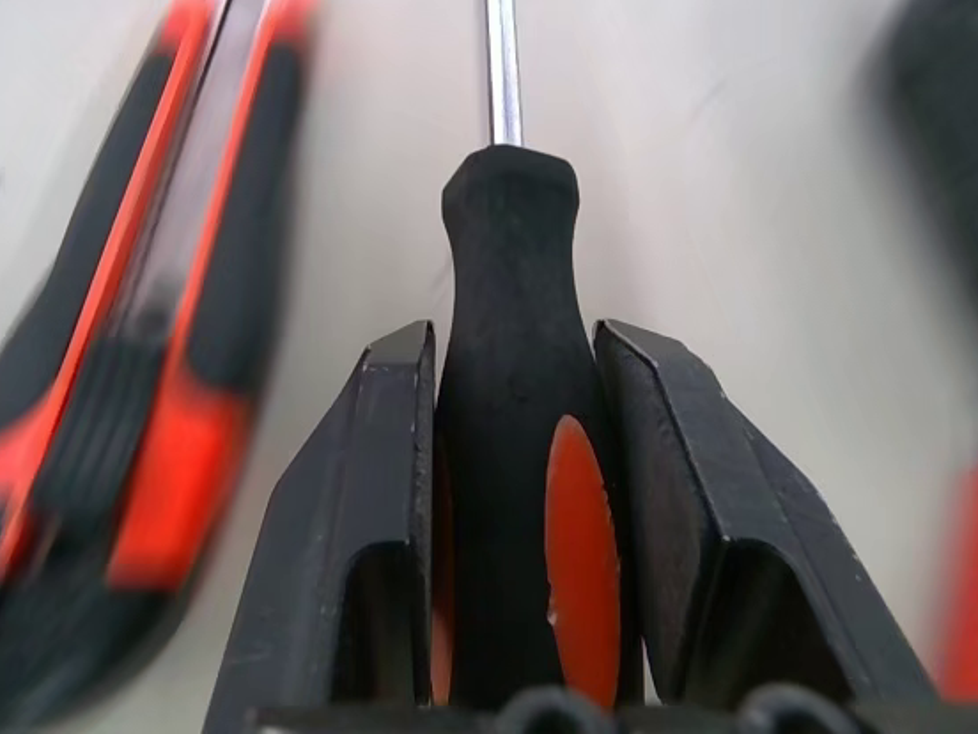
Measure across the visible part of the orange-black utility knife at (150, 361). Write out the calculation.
Physical size ~ 3.5 cm
Opposite edges: (28, 307), (250, 405)
Size in the image = sqrt((250 - 28)**2 + (405 - 307)**2) = 243 px
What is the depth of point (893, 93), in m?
0.149
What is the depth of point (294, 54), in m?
0.139
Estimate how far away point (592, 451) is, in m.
0.078
